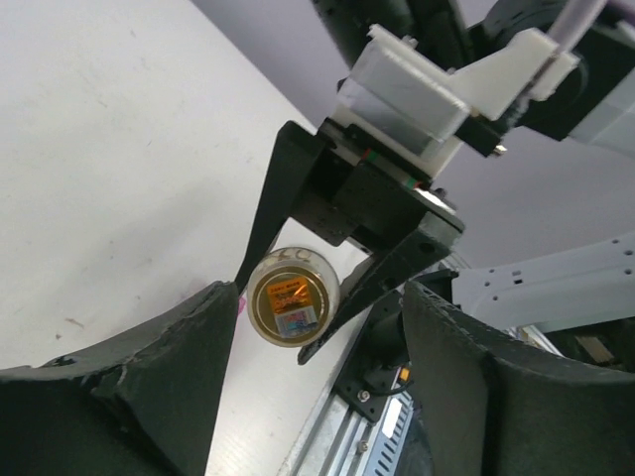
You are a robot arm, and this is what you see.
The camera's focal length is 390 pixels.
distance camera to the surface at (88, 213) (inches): 15.1
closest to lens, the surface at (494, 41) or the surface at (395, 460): surface at (494, 41)
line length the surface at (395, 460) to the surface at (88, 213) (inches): 17.1
